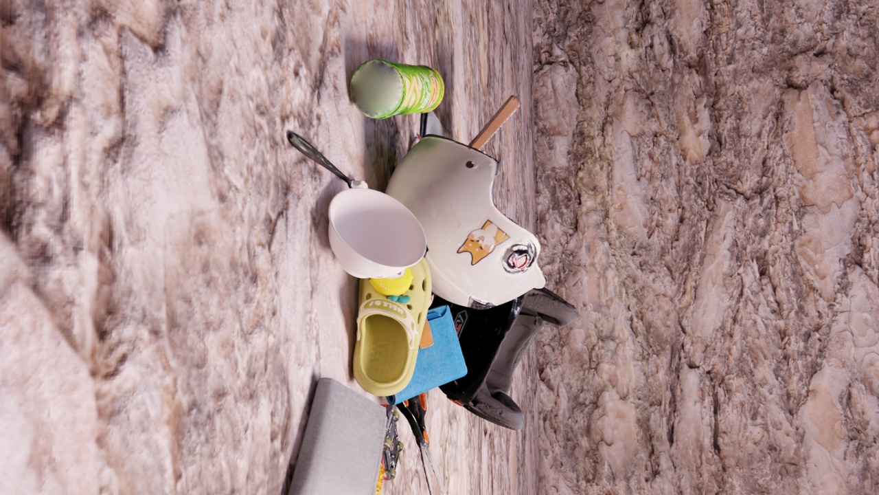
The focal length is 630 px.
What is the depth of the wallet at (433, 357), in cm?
84.3
